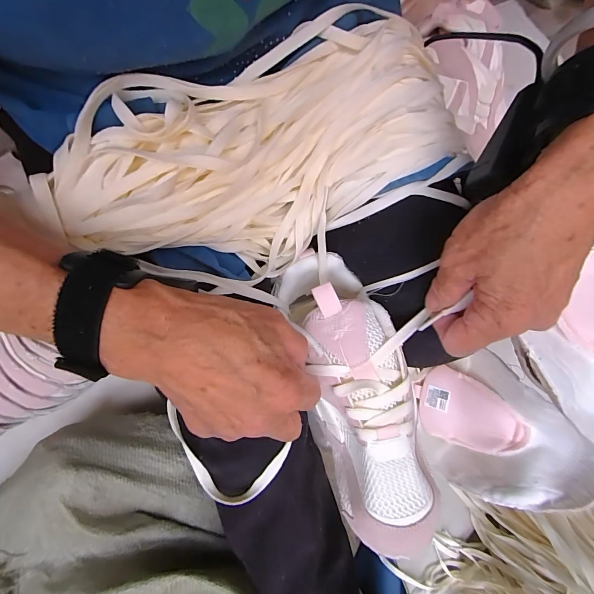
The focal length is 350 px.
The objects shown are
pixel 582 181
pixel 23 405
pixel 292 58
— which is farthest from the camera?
pixel 23 405

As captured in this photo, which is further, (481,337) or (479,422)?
(479,422)

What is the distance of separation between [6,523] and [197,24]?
504 mm

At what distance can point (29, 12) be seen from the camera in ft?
0.514

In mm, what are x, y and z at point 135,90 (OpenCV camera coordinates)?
(-105, -135, 226)

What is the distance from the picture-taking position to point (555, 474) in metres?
0.323

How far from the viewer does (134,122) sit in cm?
21.1

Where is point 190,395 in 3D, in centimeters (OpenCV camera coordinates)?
(-5.7, 5.3, 18.5)

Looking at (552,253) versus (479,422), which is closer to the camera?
(552,253)

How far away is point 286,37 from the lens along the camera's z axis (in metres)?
0.241

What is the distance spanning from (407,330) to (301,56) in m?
0.209

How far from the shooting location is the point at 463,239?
0.191m

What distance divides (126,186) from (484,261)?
211 mm

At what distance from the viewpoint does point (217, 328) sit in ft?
0.591

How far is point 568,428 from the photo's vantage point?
0.321m

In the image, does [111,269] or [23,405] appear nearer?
[111,269]

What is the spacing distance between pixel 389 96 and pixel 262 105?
0.093m

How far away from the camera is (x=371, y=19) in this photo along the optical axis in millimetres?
268

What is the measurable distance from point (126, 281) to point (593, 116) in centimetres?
22.5

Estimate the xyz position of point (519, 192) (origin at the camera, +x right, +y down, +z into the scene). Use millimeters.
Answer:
(108, -51, 169)

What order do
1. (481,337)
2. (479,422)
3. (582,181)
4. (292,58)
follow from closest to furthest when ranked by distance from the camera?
(582,181) < (481,337) < (292,58) < (479,422)

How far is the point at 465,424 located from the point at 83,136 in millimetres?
437

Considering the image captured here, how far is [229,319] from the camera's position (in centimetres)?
18.5
